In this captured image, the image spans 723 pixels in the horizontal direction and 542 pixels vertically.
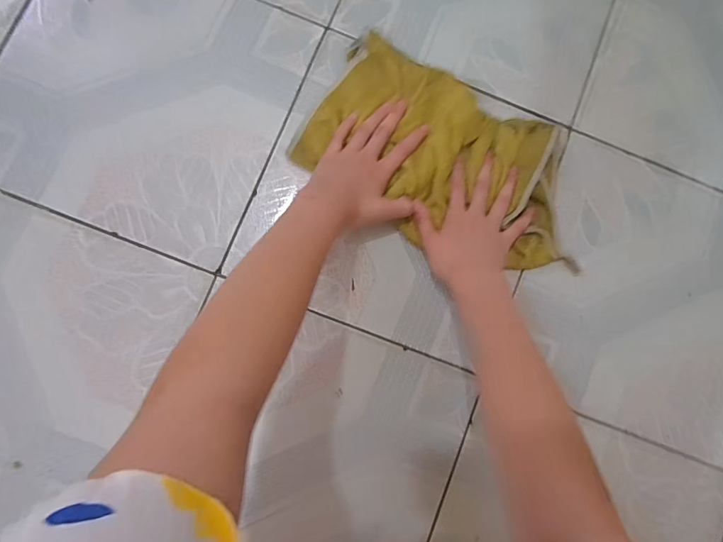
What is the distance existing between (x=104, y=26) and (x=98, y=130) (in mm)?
119

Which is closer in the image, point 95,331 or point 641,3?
point 95,331

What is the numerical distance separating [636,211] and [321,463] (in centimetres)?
44.4

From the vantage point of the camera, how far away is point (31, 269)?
455 millimetres

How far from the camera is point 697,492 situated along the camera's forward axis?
0.440 m

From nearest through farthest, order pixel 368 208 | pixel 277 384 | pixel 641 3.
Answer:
pixel 368 208 < pixel 277 384 < pixel 641 3

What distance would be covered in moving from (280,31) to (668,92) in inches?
18.07

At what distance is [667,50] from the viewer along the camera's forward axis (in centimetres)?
49.2

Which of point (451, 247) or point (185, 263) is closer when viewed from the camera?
point (451, 247)

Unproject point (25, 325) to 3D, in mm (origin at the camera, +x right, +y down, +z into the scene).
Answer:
(-332, 54, 450)

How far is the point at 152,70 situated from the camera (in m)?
0.478

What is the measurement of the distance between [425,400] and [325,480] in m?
0.129

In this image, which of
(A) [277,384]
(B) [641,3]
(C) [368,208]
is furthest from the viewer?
(B) [641,3]

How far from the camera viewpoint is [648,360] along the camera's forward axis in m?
0.459

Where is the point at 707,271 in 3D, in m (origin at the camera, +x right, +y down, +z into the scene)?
(0.398, 0.001, 0.465)

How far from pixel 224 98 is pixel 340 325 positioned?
0.906ft

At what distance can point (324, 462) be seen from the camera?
0.437m

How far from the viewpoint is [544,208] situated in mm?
459

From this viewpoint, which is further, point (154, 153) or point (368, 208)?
point (154, 153)

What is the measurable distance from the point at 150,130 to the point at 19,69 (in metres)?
0.152

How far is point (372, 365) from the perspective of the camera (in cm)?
44.7

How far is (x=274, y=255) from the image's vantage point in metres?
0.303

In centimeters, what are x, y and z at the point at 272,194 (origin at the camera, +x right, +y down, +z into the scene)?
(-9.3, -8.2, 46.4)
